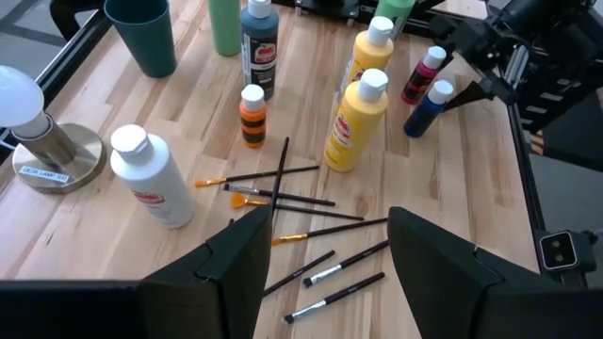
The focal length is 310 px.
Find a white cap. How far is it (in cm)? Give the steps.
Position in the image: (373, 80)
Endpoints: (364, 100), (379, 71)
Size in the image = √((379 − 364)² + (100 − 71)²) = 33 px
Actual size ≈ 3.3 cm
Distance from the camera = focal length × actual size ÷ size in the image = 310 × 3.3 ÷ 33 = 31.0 cm
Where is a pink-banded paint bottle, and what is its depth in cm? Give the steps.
Position in the image: (428, 67)
Endpoints: (407, 103), (440, 47)
Size in the image = √((440 − 407)² + (103 − 47)²) = 65 px
Actual size ≈ 10.2 cm
Distance from the camera = focal length × actual size ÷ size in the image = 310 × 10.2 ÷ 65 = 48.6 cm
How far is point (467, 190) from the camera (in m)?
0.457
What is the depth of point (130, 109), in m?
0.456
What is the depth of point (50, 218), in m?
0.366
